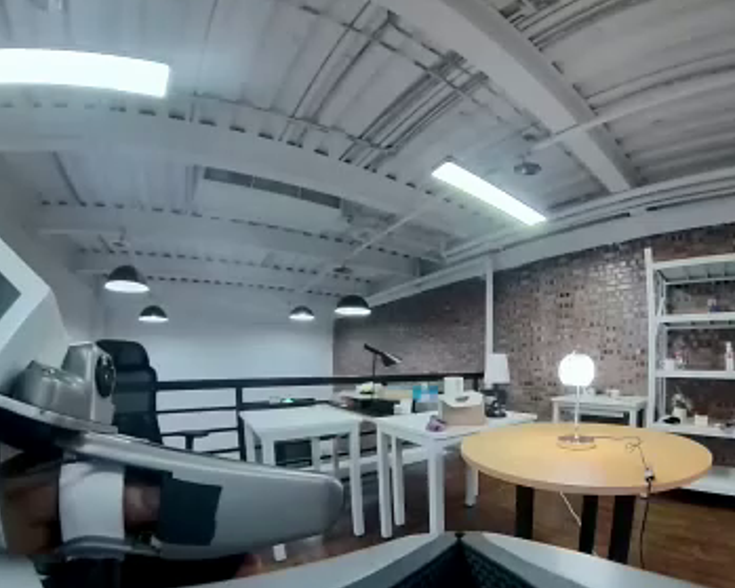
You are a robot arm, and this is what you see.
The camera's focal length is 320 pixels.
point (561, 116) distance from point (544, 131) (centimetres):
63
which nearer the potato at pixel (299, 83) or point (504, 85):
not found
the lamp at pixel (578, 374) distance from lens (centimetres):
90
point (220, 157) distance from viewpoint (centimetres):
267
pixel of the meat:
no meat in view
